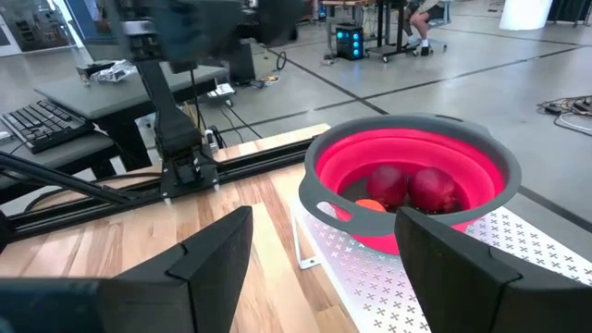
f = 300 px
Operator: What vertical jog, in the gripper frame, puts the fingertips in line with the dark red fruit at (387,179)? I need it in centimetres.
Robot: Down: 8.1 cm.
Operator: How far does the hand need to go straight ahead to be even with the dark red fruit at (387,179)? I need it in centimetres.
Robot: 22.4 cm.
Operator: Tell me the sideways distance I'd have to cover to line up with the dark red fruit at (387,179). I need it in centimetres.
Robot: Right: 9.5 cm.
